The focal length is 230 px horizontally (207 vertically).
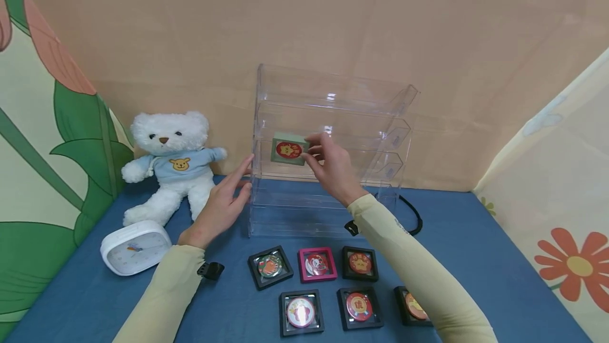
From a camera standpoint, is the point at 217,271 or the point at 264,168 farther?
the point at 264,168

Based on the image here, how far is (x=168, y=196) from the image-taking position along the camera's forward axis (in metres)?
0.505

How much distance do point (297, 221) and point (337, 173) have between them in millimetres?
232

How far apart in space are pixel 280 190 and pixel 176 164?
25.4 centimetres

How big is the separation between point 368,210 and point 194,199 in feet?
1.265

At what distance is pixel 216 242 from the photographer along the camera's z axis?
0.489 meters

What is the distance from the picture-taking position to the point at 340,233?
0.541 metres

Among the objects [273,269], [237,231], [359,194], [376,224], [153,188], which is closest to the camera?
[376,224]

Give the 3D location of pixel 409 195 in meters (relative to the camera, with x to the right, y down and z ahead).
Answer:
(0.316, 0.084, 0.702)

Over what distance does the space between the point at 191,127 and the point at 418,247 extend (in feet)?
1.664

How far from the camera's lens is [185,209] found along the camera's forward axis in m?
0.530

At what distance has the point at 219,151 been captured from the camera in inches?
21.84

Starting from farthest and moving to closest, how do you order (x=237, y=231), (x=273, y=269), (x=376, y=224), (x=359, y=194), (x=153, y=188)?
(x=153, y=188) > (x=237, y=231) > (x=273, y=269) > (x=359, y=194) > (x=376, y=224)

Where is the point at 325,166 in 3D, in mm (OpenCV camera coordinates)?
(30, -9, 393)

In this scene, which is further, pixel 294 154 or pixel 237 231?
pixel 237 231

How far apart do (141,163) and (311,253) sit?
0.428 m

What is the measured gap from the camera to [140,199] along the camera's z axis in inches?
21.73

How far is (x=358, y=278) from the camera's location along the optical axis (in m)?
0.467

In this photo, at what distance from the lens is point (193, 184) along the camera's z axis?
0.531 m

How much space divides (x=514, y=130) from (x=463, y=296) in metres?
0.528

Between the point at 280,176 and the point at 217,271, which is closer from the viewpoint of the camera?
the point at 217,271

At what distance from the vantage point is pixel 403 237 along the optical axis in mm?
351

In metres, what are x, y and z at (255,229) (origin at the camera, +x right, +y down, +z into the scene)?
(-0.123, 0.150, 0.522)
